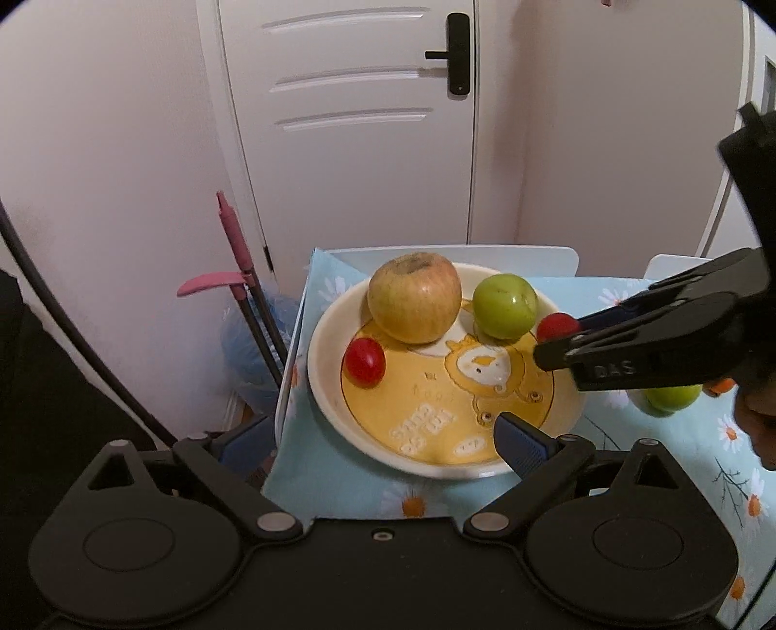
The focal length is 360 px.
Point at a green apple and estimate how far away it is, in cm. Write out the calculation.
Position in the image: (505, 306)
Opposite edges: (503, 273), (507, 343)
Apparent size = sqrt((507 - 503)^2 + (343 - 273)^2) = 70 px
Real size ≈ 5.4 cm
Depth = focal length * real size / apparent size = 360 * 5.4 / 70 = 27.8 cm
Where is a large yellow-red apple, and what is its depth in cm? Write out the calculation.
Position in the image: (415, 298)
Opposite edges: (370, 313), (461, 286)
Apparent size = sqrt((461 - 370)^2 + (313 - 286)^2) = 95 px
Real size ≈ 7.0 cm
Depth = focal length * real size / apparent size = 360 * 7.0 / 95 = 26.5 cm
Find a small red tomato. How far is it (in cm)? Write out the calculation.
Position in the image: (365, 362)
Opposite edges: (364, 337), (364, 388)
Apparent size = 388 - 337 = 51 px
Real size ≈ 3.6 cm
Depth = focal length * real size / apparent size = 360 * 3.6 / 51 = 25.4 cm
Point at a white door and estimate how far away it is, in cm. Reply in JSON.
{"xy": [349, 121], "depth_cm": 98.5}
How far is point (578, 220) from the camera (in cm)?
80.2
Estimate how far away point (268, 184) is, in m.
1.126
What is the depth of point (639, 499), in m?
0.057
